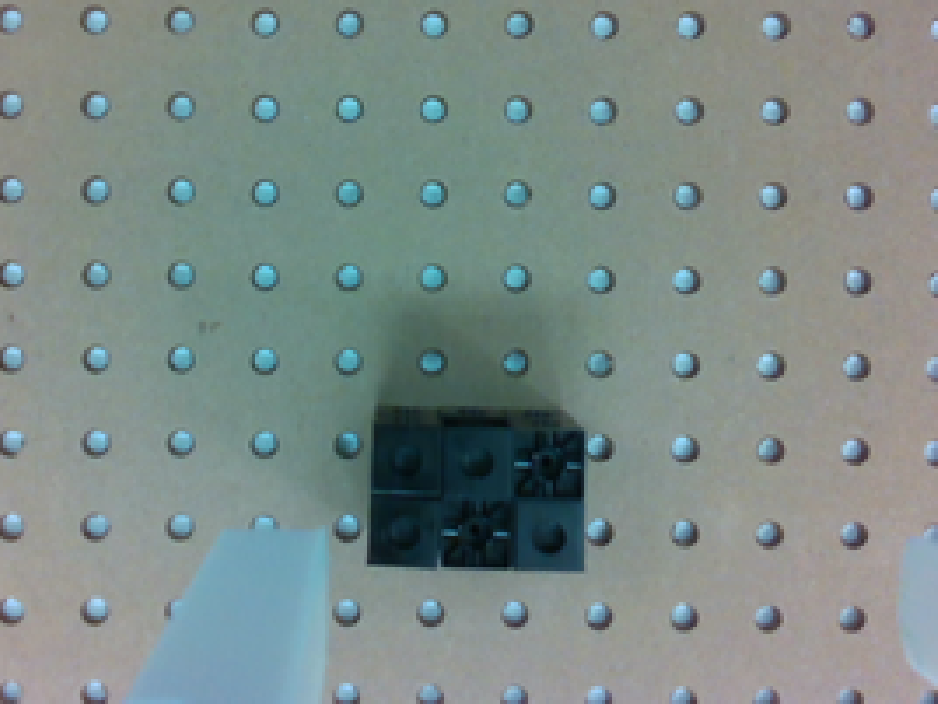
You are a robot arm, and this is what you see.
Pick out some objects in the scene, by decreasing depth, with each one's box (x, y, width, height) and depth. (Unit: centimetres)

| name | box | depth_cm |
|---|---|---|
| black plastic block | [368, 494, 73, 73] | 28.3 |
| black plastic block | [441, 501, 73, 66] | 28.3 |
| black plastic block | [371, 424, 70, 73] | 28.3 |
| black plastic block | [514, 497, 70, 74] | 28.2 |
| black plastic block | [514, 431, 70, 66] | 28.2 |
| black plastic block | [444, 427, 70, 74] | 28.2 |

